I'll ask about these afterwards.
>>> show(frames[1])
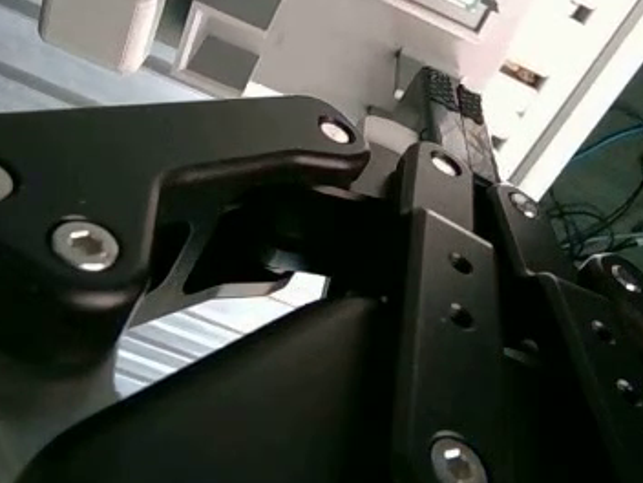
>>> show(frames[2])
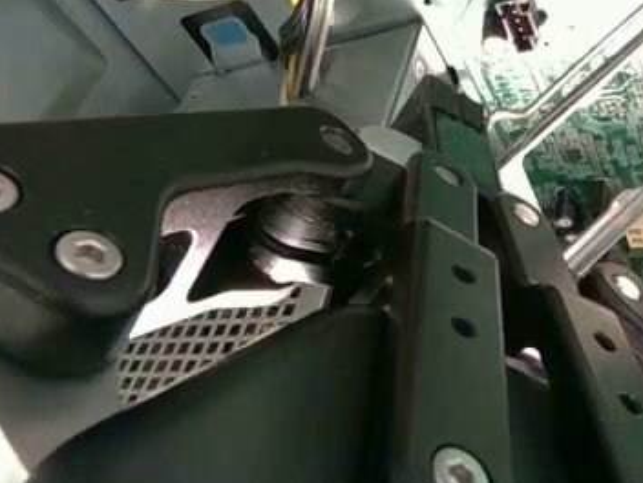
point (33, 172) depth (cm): 8.2
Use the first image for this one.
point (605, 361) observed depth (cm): 9.0
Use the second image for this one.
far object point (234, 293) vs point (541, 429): point (234, 293)
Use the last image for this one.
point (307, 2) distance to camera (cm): 16.8
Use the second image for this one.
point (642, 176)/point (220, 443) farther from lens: point (642, 176)
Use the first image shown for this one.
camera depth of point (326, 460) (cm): 7.1
